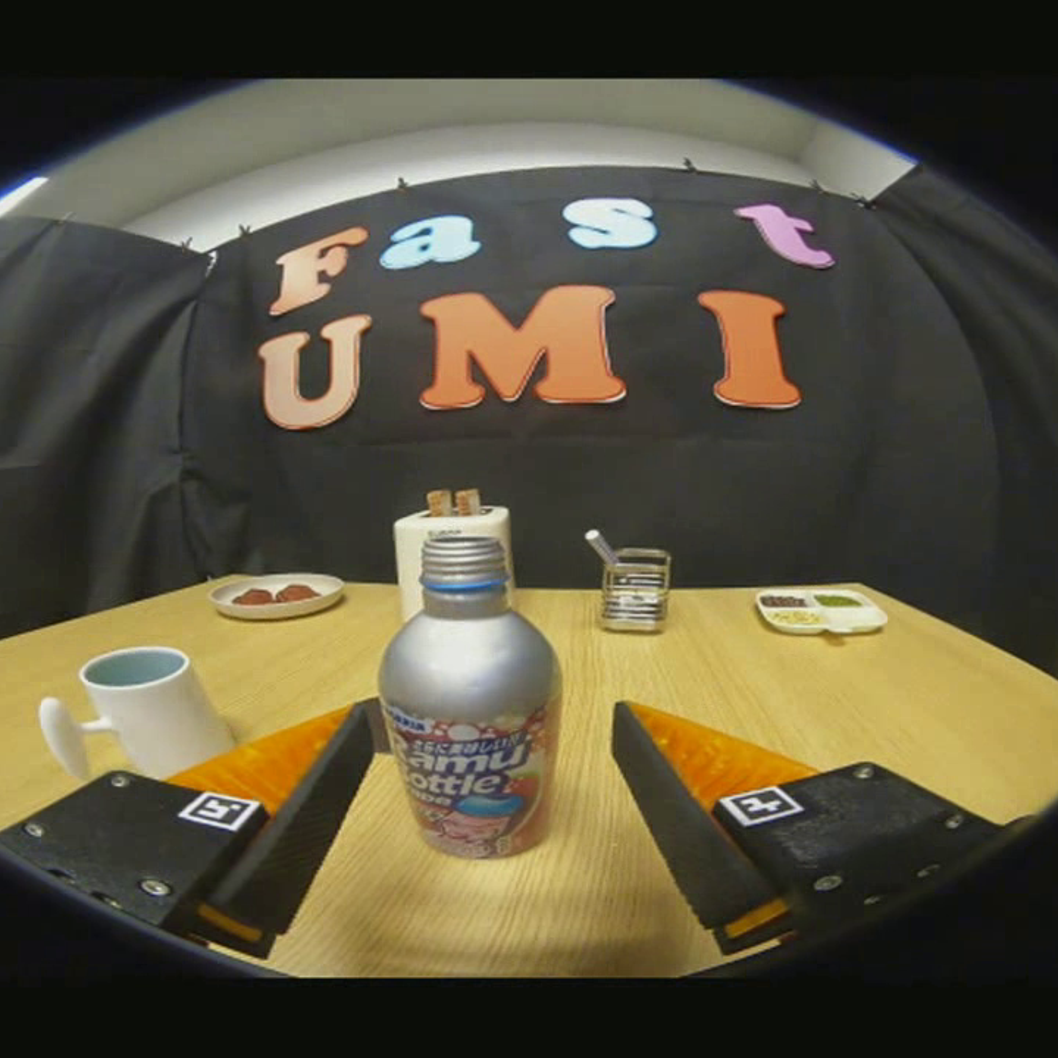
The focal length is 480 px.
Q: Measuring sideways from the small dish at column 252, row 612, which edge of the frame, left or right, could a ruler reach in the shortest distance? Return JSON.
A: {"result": "left"}
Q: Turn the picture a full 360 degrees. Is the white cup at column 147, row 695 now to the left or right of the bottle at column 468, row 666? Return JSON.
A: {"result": "left"}
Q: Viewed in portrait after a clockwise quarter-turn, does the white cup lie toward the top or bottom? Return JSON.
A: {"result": "top"}
